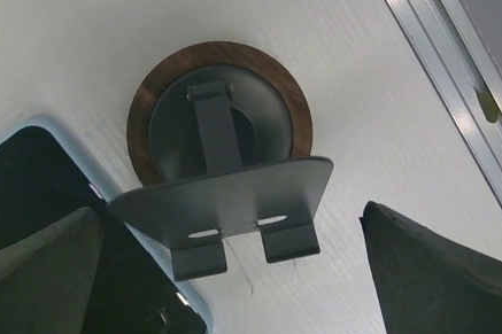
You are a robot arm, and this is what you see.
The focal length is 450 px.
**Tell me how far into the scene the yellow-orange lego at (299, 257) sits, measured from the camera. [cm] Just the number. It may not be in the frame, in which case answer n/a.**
n/a

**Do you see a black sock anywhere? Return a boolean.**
False

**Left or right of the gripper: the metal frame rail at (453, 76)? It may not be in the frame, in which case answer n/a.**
right

